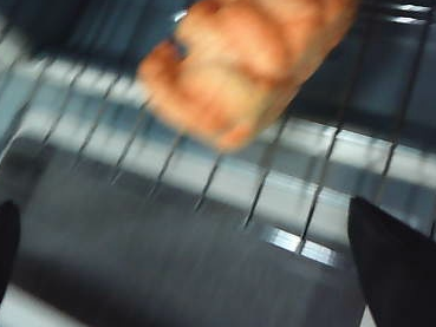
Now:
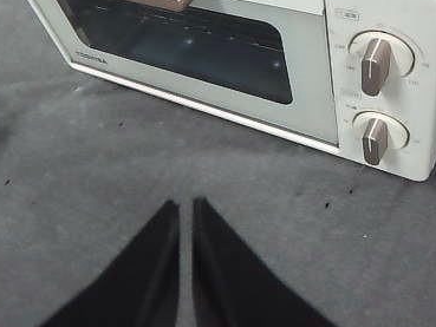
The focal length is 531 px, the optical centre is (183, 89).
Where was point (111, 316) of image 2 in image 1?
on the gripper
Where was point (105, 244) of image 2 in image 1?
out of view
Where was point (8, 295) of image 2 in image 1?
out of view
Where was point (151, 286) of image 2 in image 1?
on the gripper
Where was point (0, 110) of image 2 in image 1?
out of view
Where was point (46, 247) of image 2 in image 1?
out of view
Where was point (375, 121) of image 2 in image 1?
out of view
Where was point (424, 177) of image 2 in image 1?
out of view
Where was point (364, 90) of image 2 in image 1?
out of view
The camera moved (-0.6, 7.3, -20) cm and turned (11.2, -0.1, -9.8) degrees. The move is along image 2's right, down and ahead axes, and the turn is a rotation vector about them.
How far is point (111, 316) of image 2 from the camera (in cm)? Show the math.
Match in image 1: it moves with the camera, so can't triangulate
Estimated depth ≈ 7.5 cm
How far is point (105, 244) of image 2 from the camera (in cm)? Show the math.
Match in image 1: out of view, so can't triangulate
Estimated depth ≈ 44.7 cm
